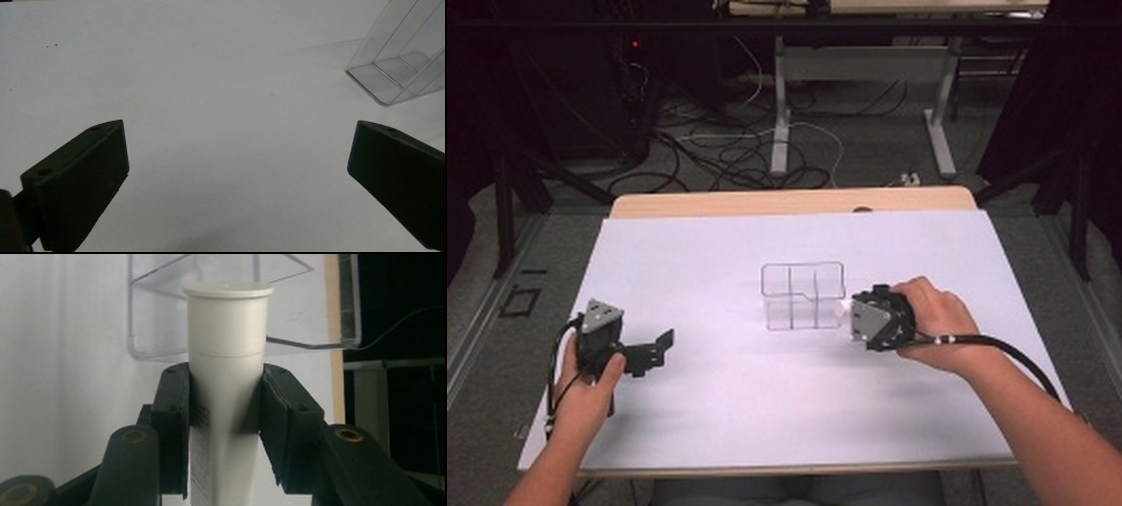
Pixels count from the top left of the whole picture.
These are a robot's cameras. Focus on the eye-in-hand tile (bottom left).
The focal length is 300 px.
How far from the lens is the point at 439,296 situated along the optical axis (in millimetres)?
1408

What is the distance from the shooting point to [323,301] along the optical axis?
370 mm

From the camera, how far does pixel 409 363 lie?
4.850ft

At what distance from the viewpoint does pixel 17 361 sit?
0.12 meters

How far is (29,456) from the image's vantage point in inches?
4.94

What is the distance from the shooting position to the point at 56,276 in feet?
0.45

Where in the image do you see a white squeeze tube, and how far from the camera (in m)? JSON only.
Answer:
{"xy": [226, 407], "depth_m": 0.093}

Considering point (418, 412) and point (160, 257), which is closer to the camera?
point (160, 257)

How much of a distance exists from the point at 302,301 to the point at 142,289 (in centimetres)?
20.9

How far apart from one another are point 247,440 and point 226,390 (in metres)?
0.02

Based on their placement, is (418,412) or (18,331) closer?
(18,331)

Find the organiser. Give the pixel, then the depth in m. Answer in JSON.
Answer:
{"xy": [221, 262], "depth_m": 0.234}

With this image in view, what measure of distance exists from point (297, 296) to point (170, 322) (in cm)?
18.1

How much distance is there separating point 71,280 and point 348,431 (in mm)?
139

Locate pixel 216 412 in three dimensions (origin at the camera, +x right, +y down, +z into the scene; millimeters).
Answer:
(-2, 10, 94)

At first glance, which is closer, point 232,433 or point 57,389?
point 232,433

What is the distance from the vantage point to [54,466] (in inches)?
5.22

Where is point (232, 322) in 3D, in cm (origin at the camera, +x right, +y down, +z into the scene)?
(0.3, -1.6, 8.5)

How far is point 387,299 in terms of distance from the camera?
153.4cm
